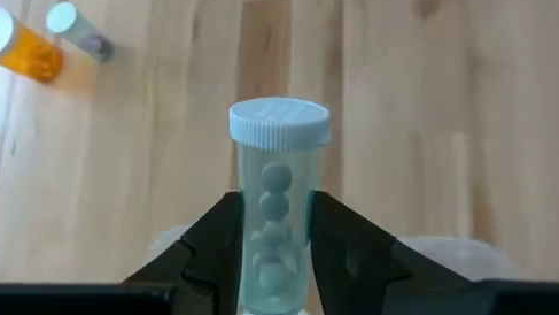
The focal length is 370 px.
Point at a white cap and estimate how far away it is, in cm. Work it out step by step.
Location: (278, 124)
Endpoints: (230, 123), (328, 123)
Apparent size = 328 - 230 = 98 px
Physical size ≈ 2.6 cm
Distance from the camera = focal length * physical size / apparent size = 370 * 2.6 / 98 = 9.8 cm
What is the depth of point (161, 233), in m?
0.311
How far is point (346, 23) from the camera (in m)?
0.312
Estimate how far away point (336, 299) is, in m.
0.079
